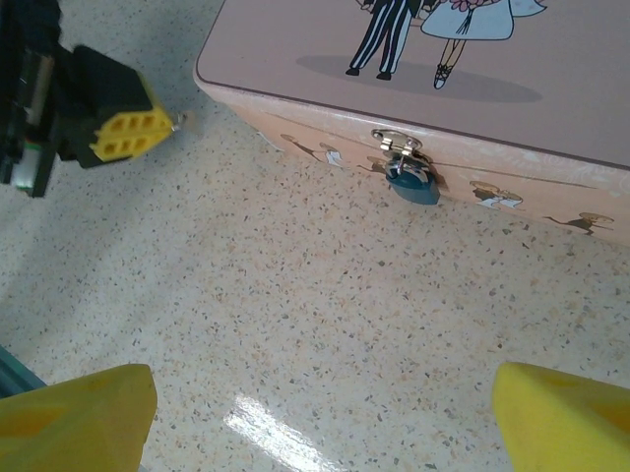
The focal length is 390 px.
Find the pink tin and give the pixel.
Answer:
(296,59)

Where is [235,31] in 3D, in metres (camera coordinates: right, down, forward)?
(-0.042, -0.109, 0.200)

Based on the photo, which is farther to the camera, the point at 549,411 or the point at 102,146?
the point at 102,146

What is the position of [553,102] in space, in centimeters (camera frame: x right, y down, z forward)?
(8.3, -4.8, 13.3)

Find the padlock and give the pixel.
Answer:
[412,183]

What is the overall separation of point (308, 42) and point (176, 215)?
0.582 feet

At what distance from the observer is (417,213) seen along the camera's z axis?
23.0 cm

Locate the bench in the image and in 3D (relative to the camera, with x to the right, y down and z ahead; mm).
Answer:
(296,325), at (-12, 54, 244)

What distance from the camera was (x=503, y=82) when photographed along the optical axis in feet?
0.465

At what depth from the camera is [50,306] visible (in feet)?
1.102

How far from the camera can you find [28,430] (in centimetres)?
7.3

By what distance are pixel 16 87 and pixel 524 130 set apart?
23.0 centimetres

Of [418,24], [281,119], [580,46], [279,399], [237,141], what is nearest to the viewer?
[580,46]

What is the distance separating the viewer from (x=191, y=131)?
12.44 inches

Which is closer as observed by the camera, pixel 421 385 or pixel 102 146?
pixel 421 385

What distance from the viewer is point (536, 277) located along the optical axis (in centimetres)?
19.9

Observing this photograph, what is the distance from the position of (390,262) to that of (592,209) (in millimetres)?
104

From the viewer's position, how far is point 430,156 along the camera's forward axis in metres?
0.170

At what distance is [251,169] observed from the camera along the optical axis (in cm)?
28.4

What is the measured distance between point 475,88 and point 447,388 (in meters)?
0.149
